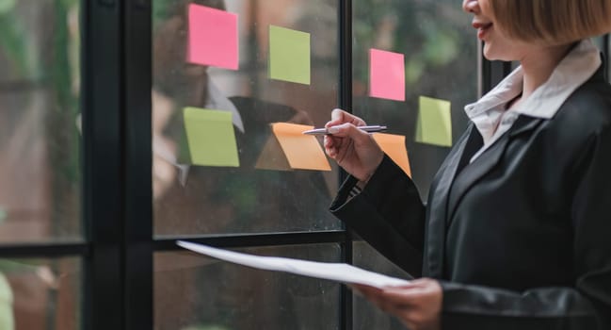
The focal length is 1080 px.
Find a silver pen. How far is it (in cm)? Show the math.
Pixel: (360, 127)
Endpoints: (303, 132), (385, 127)
Apparent span = √((385 − 303)² + (132 − 127)²) = 82 px
True span ≈ 11.1 cm
Depth = focal length × true span ÷ apparent span = 1080 × 11.1 ÷ 82 = 146.2 cm
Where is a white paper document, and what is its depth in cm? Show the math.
Pixel: (298, 267)
Endpoints: (176, 242), (408, 282)
Apparent span = √((408 − 176)² + (282 − 242)²) = 235 px
True span ≈ 26.4 cm
Depth = focal length × true span ÷ apparent span = 1080 × 26.4 ÷ 235 = 121.3 cm
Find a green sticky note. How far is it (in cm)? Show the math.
Pixel: (211, 137)
Endpoints: (192, 107), (231, 166)
Apparent span = √((231 − 192)² + (166 − 107)²) = 71 px
True span ≈ 9.4 cm
Depth = focal length × true span ÷ apparent span = 1080 × 9.4 ÷ 71 = 143.0 cm
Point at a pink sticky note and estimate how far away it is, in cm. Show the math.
Pixel: (386, 74)
Endpoints: (381, 50), (392, 99)
Apparent span = √((392 − 381)² + (99 − 50)²) = 50 px
True span ≈ 8.1 cm
Depth = focal length × true span ÷ apparent span = 1080 × 8.1 ÷ 50 = 175.0 cm
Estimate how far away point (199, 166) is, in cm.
144.4
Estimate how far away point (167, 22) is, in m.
1.398
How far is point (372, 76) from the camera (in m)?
1.712
